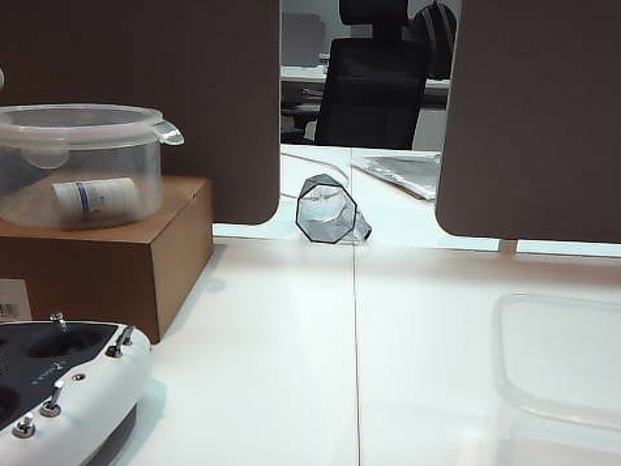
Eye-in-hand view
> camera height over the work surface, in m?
0.250
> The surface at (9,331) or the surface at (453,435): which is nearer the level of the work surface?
surface at (453,435)
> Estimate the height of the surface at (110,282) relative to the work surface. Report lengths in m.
0.056
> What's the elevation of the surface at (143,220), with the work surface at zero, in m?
0.090
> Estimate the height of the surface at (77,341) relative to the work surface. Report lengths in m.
0.057
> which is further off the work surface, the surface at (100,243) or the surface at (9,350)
surface at (100,243)
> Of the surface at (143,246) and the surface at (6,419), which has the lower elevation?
surface at (6,419)
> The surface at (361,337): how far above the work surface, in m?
0.000
